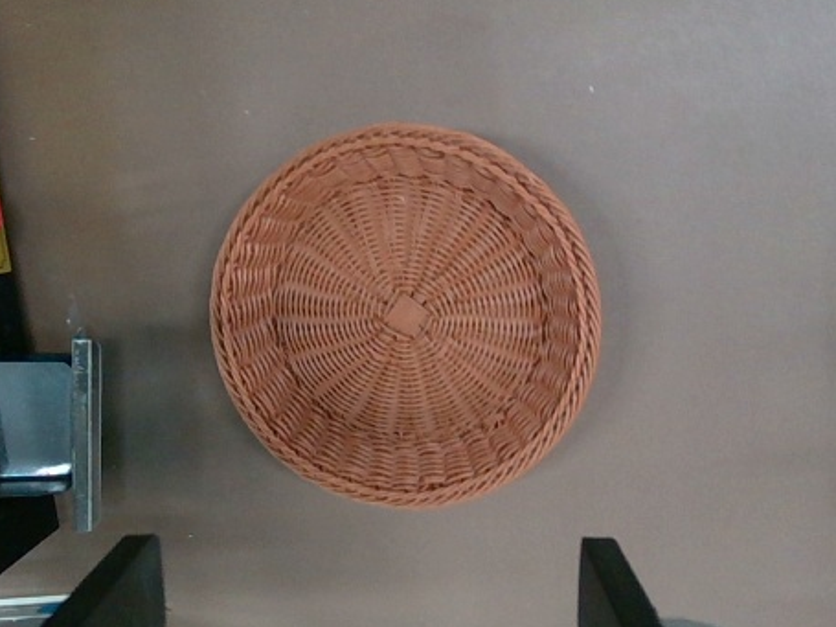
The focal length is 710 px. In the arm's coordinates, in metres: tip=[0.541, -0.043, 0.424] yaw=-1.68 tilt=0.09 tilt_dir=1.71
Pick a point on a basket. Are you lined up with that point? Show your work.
Basket: pixel (406, 291)
Spot straight below the gripper: (457, 288)
Offset right in the image ≈ -0.041 m
Offset up in the image ≈ -0.001 m
Image right, in the arm's axes = (cos(yaw), sin(yaw)) = (cos(-1.68), sin(-1.68)) = (-0.109, -0.994)
Image up, in the arm's axes = (-sin(yaw), cos(yaw)) = (0.994, -0.109)
Move = offset right × image right + offset up × image up = -0.041 × (-0.109, -0.994) + (-0.001) × (0.994, -0.109) = (0.003, 0.041) m
Goal = tip + move = (0.541, -0.043) + (0.003, 0.041) = (0.544, -0.002) m
Length of the move = √(0.003² + 0.041²) = 0.041 m
Lined up (within 0.02 m)? 0.041 ≥ 0.02, so no
